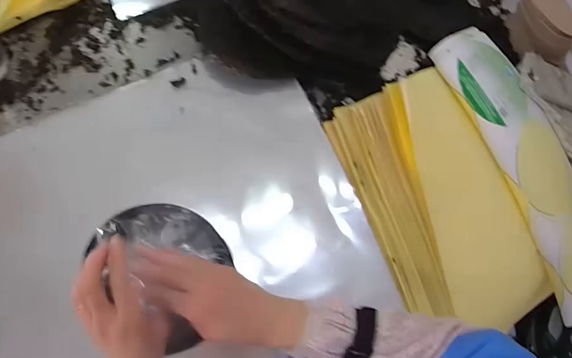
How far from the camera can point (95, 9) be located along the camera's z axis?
1.782 ft

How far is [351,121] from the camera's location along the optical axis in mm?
504

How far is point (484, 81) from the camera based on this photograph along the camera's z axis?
0.544 meters

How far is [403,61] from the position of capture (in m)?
0.603

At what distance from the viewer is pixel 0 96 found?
0.474 metres

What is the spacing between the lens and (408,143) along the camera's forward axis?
0.482m
